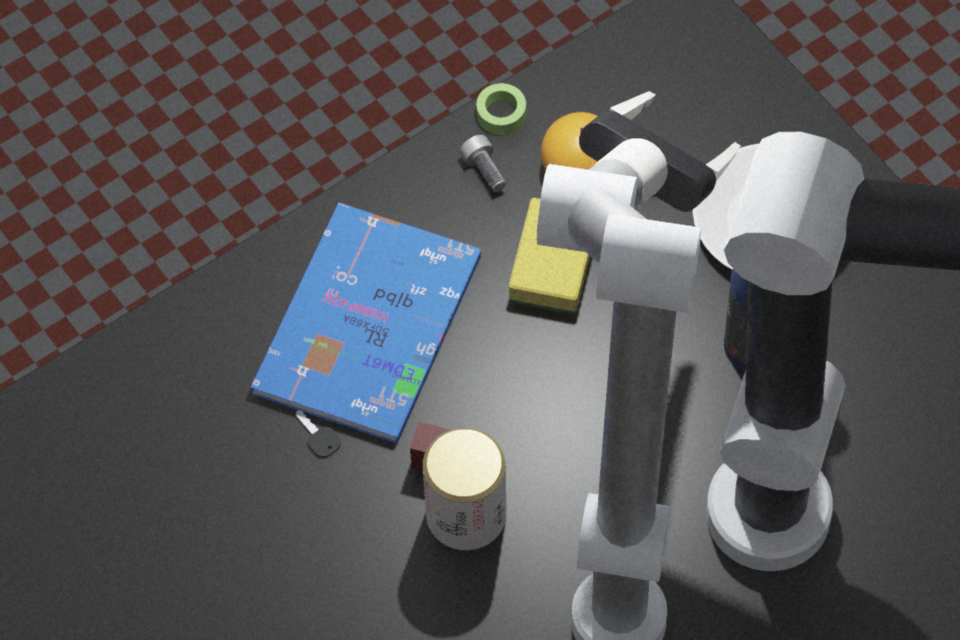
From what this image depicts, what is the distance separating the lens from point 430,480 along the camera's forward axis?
277.9cm

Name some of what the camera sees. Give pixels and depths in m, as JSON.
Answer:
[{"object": "can", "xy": [465, 488], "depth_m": 2.773}, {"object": "key", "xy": [320, 437], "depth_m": 2.920}]

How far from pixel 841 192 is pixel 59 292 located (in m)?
1.722

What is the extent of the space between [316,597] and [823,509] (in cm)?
46.8

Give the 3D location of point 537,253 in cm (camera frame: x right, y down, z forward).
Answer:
(5.5, -6.3, 297.9)

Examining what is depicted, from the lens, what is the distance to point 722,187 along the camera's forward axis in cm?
303.6

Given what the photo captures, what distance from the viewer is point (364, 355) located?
9.674 ft

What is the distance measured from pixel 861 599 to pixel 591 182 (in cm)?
57.6

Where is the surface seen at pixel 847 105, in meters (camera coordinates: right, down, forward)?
(0.474, -0.277, 4.028)

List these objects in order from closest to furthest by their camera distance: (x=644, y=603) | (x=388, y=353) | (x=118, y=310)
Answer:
(x=644, y=603)
(x=388, y=353)
(x=118, y=310)

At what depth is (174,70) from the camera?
4.070 meters

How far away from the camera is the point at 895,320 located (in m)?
2.975

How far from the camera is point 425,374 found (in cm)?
294.0

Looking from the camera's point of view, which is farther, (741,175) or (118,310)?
(118,310)

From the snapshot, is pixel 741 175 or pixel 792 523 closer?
pixel 792 523

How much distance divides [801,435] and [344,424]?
0.485 meters

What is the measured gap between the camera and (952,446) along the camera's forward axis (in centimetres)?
290.9

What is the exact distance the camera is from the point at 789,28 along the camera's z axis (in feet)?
13.409
